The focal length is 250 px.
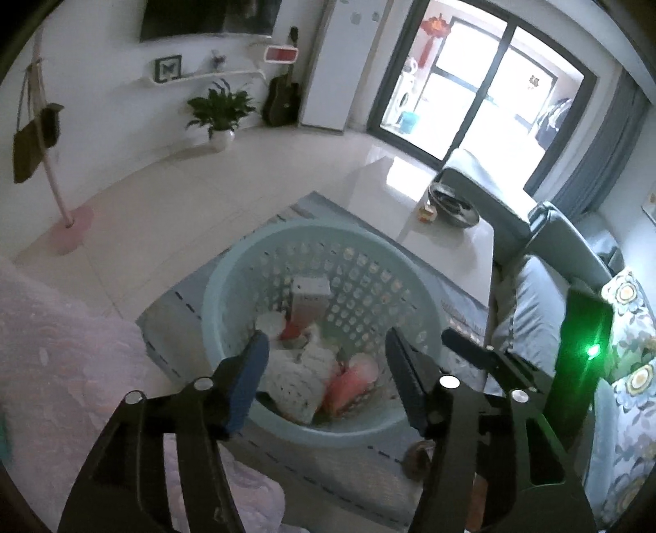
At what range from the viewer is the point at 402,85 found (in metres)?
2.527

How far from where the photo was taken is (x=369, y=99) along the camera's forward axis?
2.254 metres

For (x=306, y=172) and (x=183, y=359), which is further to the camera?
(x=306, y=172)

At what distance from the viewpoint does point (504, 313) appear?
3.756 ft

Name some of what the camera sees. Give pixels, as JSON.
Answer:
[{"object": "glass doors", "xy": [484, 85]}]

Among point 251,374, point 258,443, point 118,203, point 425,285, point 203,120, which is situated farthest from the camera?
point 203,120

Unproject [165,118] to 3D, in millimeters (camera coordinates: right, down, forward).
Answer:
(-1075, -1010, 1183)

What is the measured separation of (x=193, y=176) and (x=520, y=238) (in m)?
2.102

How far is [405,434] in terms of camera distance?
0.406 meters

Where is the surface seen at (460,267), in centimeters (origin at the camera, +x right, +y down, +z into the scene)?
(45.9, -1.4, 78.8)

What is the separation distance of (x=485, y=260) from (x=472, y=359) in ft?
2.815

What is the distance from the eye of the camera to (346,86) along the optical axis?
6.240 ft

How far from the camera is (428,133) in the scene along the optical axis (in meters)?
2.773

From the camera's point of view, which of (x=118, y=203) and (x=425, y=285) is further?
(x=118, y=203)

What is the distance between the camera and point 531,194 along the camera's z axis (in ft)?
6.327

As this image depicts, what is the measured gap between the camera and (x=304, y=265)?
1.144 ft

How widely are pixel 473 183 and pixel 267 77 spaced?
6.031 feet

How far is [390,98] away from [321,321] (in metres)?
2.802
